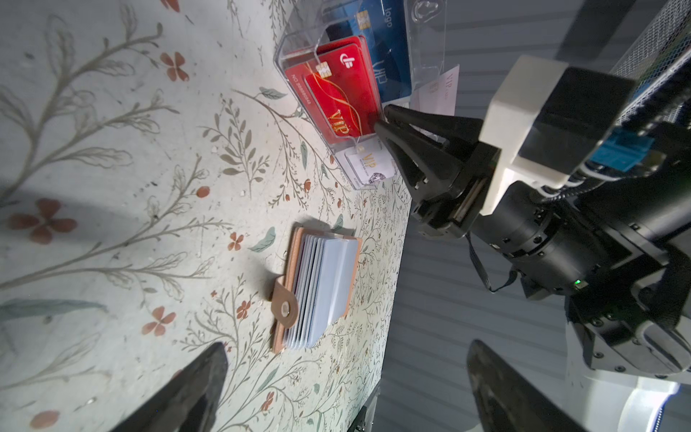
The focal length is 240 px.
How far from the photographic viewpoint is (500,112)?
0.359 ft

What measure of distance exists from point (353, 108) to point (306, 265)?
132 mm

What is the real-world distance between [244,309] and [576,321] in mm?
297

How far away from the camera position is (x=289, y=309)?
172 millimetres

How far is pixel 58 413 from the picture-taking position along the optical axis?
9.2 centimetres

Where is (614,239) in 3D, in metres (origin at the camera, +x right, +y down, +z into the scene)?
(0.195, 0.016, 0.175)

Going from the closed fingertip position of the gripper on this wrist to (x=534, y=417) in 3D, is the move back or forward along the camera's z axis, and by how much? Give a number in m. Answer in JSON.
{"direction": "back", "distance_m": 0.034}

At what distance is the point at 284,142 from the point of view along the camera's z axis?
0.619ft

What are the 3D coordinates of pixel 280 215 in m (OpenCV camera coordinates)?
(-0.053, -0.001, 0.197)

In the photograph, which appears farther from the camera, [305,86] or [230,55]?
[305,86]

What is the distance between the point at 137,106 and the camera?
0.330 ft

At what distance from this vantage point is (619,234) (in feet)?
0.557

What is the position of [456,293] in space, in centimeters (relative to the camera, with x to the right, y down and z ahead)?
(36.0, 23.5, 78.7)

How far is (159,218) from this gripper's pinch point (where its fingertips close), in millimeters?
103

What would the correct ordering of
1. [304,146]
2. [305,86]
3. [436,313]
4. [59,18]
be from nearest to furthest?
1. [59,18]
2. [305,86]
3. [304,146]
4. [436,313]

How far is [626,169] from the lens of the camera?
12.4 centimetres

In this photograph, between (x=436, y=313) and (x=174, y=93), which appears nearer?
(x=174, y=93)

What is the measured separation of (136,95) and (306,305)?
0.574 ft

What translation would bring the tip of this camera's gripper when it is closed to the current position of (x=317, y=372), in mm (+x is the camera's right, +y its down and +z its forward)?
(-36, 138, 219)

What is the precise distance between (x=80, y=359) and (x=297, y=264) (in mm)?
136

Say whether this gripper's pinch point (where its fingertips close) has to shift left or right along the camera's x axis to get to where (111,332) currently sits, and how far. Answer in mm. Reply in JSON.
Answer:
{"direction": "left", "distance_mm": 100}

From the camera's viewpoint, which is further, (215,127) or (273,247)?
(273,247)

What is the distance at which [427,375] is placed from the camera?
0.766 metres

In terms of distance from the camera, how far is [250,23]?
0.145 metres

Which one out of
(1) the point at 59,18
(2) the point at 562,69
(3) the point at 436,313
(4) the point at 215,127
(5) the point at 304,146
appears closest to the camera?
(1) the point at 59,18

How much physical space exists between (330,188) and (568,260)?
216 mm

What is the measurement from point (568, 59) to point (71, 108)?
26.84 inches
